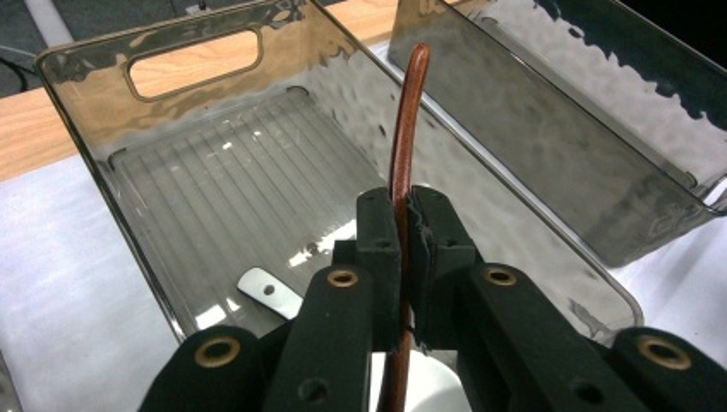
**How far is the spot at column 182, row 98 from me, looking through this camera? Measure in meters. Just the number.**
0.242

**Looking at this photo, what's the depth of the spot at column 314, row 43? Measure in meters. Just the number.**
0.256

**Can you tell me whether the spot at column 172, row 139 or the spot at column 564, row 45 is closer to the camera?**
spot at column 172, row 139

